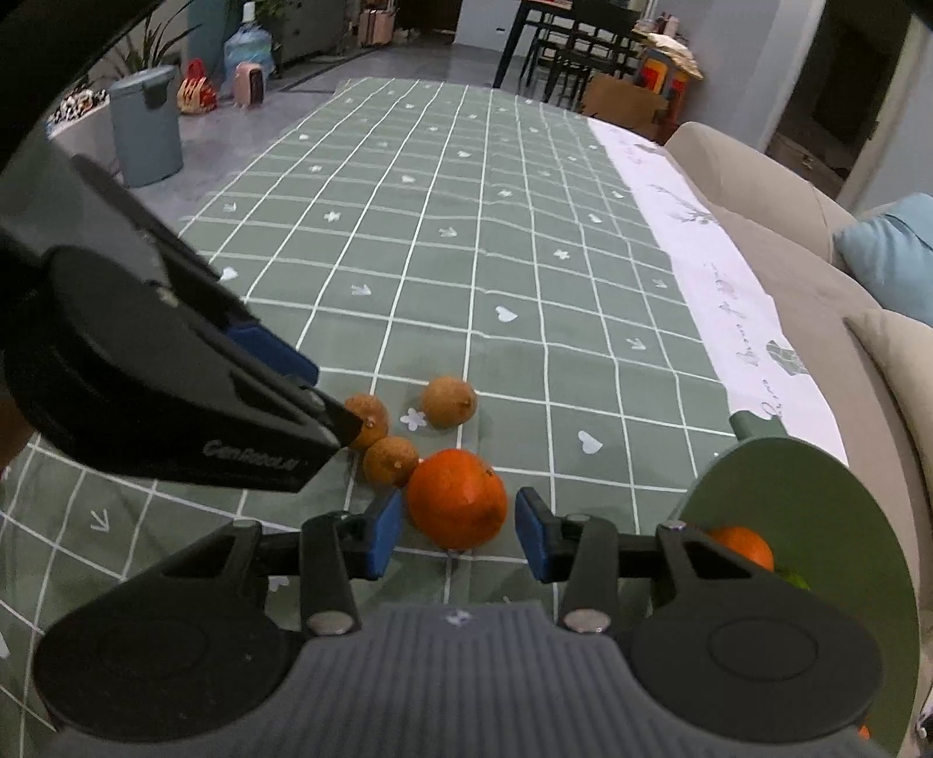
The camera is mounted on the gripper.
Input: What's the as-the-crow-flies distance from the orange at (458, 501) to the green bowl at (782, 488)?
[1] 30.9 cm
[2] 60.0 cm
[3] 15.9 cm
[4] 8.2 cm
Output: 3
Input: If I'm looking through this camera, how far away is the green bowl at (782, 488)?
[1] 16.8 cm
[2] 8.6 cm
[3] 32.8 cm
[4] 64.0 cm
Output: 1
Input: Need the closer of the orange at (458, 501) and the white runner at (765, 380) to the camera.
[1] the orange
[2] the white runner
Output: 1
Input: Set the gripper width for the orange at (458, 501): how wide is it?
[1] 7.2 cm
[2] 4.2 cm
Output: 2
